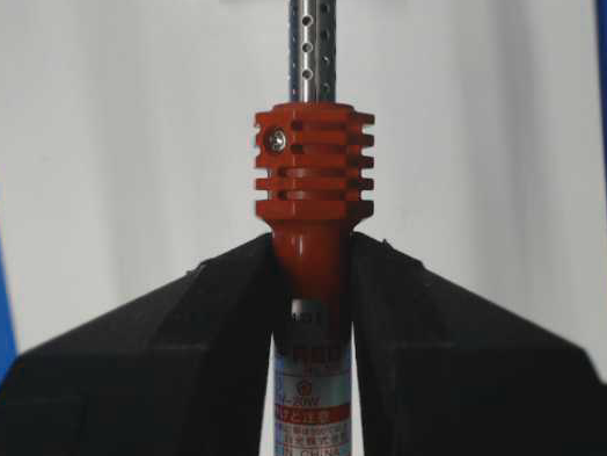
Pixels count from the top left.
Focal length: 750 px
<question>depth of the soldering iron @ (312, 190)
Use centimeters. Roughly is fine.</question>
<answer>That's 15 cm.</answer>
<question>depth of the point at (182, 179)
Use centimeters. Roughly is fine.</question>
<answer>That's 27 cm.</answer>
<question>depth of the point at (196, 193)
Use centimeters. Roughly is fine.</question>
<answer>That's 27 cm.</answer>
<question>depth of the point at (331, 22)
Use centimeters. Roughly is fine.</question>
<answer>That's 15 cm.</answer>
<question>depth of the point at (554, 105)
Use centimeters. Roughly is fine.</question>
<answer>That's 28 cm.</answer>
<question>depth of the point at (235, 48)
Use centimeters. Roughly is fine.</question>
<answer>That's 27 cm.</answer>
